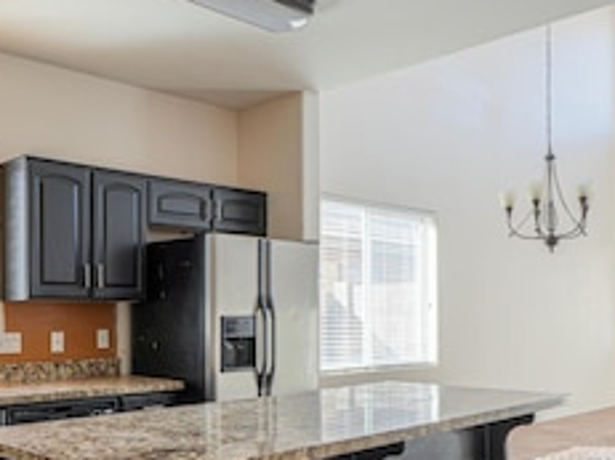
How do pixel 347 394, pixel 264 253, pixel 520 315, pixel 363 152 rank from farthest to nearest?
1. pixel 520 315
2. pixel 363 152
3. pixel 264 253
4. pixel 347 394

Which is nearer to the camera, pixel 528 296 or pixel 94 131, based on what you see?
pixel 94 131

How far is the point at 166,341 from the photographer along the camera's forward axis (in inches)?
175

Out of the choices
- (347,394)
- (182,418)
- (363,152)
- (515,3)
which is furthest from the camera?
(363,152)

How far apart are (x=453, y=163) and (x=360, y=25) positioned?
3529 mm

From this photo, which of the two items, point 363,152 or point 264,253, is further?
point 363,152

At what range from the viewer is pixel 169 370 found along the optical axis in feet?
14.5

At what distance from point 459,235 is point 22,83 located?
4432 mm

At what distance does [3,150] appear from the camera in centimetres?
430

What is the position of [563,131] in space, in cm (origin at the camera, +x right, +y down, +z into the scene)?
(291, -108, 914)

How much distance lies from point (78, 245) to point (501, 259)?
502cm

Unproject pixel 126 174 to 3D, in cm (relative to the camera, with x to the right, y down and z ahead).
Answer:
(-108, -31, 447)

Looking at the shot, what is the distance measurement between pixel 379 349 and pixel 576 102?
4.59 meters

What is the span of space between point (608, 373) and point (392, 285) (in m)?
4.40

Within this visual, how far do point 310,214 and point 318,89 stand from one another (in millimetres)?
840

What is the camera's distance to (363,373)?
6253 mm

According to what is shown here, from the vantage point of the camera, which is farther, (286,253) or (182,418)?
(286,253)

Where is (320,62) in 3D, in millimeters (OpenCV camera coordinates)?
(62, -976, 4692)

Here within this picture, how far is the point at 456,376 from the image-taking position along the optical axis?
714cm

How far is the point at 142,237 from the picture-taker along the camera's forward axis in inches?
178

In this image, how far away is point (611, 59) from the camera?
10103 mm

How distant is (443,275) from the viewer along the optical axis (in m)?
7.17

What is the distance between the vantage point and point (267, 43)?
4320mm
